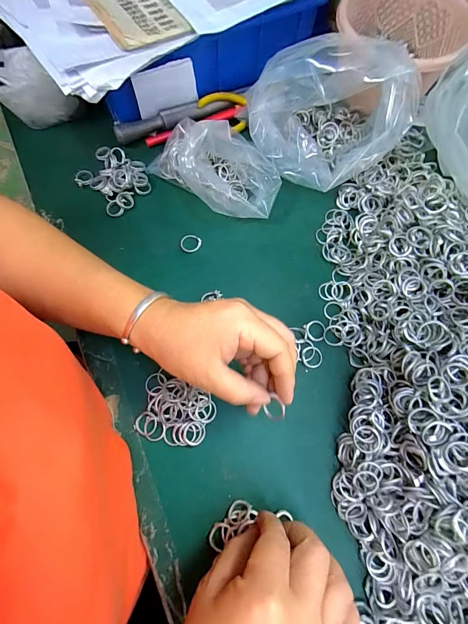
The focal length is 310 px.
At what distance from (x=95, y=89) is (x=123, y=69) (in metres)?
0.033

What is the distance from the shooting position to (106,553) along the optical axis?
19.7 centimetres

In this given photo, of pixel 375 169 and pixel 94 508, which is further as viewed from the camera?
pixel 375 169

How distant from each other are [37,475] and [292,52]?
407mm

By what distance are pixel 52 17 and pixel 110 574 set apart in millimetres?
497

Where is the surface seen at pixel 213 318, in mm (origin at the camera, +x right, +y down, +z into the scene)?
(-14, 4, 214)

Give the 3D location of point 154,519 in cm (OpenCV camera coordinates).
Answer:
(-6.8, 17.7, 26.8)

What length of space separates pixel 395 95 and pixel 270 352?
11.13 inches

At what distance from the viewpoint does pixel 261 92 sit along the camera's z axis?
12.89 inches

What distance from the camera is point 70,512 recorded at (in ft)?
0.601

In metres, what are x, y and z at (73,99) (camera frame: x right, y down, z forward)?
(-0.198, -0.262, 0.388)

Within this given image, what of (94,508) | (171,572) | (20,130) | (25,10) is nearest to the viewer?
(94,508)

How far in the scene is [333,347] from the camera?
31.9cm

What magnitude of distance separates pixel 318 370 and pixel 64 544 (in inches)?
9.26

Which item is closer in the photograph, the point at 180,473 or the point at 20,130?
the point at 180,473

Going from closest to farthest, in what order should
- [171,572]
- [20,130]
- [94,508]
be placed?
[94,508] → [171,572] → [20,130]

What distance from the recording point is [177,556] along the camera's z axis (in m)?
0.260

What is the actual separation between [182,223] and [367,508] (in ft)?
1.078

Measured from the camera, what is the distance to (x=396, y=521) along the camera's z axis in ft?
0.835

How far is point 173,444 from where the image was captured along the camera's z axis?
285 mm

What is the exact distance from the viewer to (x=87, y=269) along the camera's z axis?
24.6 centimetres

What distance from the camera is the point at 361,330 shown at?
0.311 meters

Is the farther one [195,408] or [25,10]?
[25,10]
